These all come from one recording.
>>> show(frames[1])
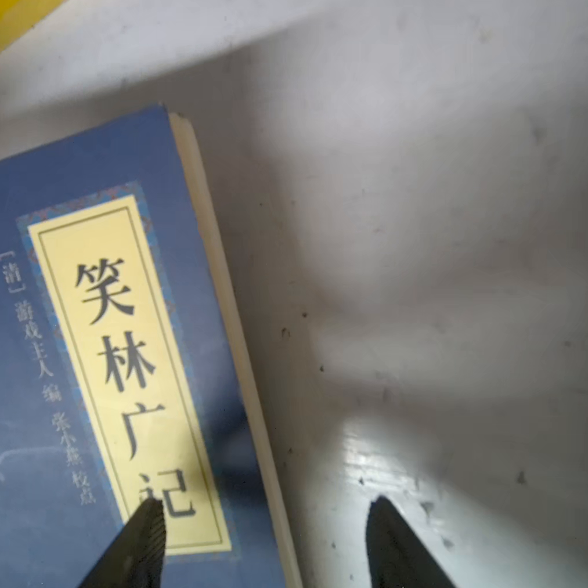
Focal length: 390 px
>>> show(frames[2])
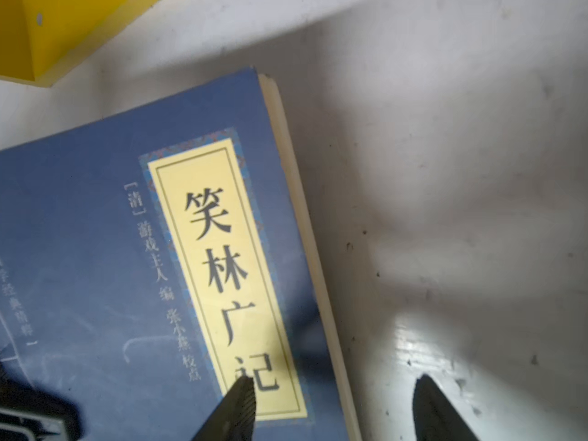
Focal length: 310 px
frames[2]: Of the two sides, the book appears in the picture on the left.
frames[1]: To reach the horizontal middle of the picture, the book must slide right.
